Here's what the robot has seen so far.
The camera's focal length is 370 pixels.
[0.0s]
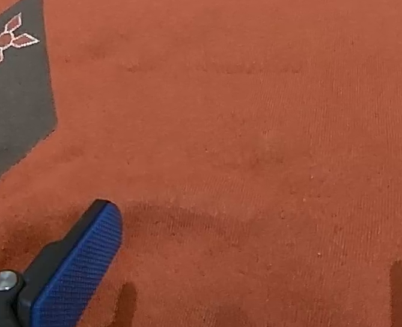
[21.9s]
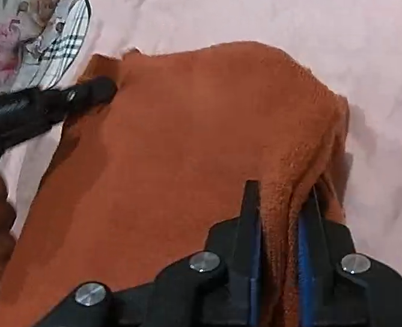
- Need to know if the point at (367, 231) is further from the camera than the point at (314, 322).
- yes
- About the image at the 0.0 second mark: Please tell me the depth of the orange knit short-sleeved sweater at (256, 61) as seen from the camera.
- 227 millimetres
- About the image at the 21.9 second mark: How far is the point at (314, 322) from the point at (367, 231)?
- 72 millimetres
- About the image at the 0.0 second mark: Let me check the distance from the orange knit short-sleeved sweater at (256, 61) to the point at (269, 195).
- 89 millimetres
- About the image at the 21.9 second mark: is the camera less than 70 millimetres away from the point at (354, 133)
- no
